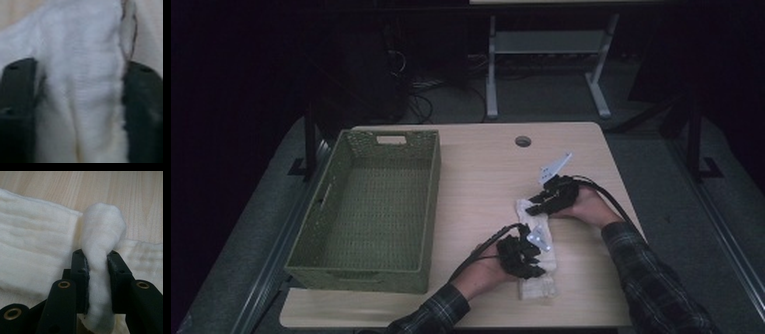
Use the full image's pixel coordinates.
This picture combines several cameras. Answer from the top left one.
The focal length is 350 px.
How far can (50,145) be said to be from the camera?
0.298 feet

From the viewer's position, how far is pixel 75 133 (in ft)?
0.302

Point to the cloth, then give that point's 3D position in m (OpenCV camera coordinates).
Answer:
[79, 23], at (-0.001, -0.016, 0.097)

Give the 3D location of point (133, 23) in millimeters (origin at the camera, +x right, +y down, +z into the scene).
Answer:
(16, -19, 115)

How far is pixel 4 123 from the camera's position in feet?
0.230

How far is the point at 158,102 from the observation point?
0.078 m

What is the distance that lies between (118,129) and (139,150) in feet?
0.037

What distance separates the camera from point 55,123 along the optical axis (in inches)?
3.63

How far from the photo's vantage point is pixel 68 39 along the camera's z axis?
0.315ft

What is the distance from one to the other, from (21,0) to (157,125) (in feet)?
0.252

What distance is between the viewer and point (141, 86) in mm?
85

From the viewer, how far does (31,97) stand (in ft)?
0.260

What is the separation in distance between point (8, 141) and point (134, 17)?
2.71 inches

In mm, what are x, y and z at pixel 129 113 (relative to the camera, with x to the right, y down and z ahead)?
(12, 8, 90)
